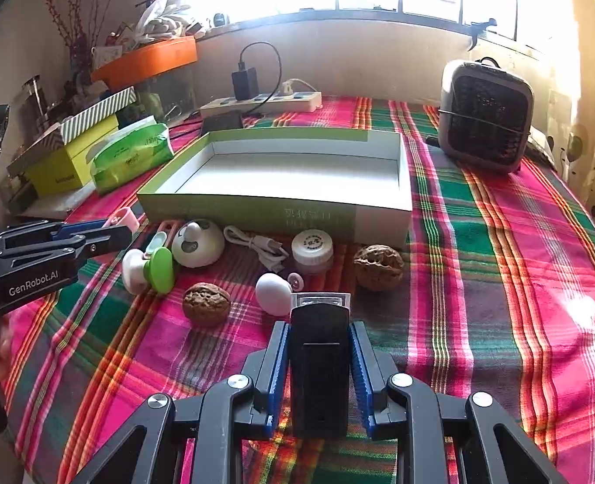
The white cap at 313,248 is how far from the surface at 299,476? Roughly 13.3cm.
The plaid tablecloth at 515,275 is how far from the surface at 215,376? Roughly 22.2cm.
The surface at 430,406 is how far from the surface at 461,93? Roughly 31.6cm.
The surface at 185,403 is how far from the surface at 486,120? Roughly 35.8cm.
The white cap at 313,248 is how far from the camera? Roughly 17.2cm.
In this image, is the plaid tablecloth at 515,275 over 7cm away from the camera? Yes.
